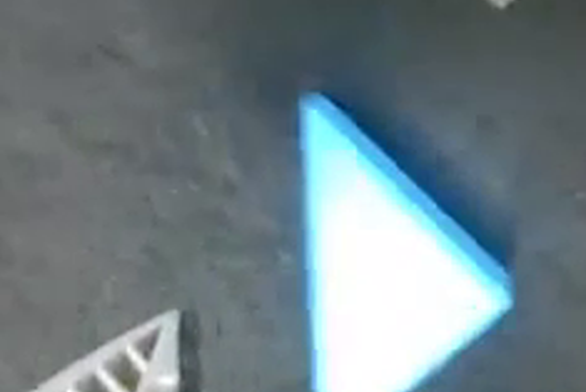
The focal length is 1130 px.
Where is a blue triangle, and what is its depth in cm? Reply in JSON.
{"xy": [382, 278], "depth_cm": 14.4}
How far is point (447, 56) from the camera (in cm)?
14.0
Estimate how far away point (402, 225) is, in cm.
14.1
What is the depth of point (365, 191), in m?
0.141
